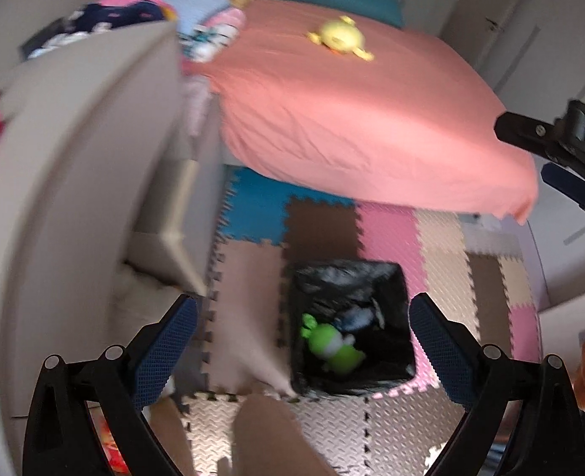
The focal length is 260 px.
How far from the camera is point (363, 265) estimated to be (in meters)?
0.722

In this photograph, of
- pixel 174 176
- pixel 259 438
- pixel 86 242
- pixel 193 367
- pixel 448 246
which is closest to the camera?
pixel 86 242

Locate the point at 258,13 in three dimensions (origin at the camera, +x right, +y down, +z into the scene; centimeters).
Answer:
(-18.9, -112.9, 94.5)

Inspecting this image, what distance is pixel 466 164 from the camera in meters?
0.821

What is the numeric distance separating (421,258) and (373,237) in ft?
0.780

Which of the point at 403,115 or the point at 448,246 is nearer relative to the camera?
the point at 403,115

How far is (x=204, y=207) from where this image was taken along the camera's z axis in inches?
28.05

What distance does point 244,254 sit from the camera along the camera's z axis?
0.915m

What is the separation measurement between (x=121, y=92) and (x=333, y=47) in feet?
3.016

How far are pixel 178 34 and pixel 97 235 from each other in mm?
304

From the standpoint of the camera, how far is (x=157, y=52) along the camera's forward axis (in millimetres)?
241

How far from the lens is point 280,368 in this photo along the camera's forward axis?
0.757m

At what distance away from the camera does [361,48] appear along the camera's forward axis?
847 mm

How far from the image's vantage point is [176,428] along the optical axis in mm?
479

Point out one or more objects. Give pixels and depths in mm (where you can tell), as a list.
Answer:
- grey cabinet (72, 164)
- bluish-grey scrap (358, 318): 794 mm
- yellow plush (341, 38): 768 mm
- foam puzzle mat (442, 236): 1081 mm
- salmon-pink sheet (346, 118): 723 mm
- green toy (335, 348): 737 mm

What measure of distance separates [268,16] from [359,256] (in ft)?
3.986

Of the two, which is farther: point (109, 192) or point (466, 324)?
point (466, 324)

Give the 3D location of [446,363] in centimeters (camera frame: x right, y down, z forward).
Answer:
(5.1, 4.3, 7.0)
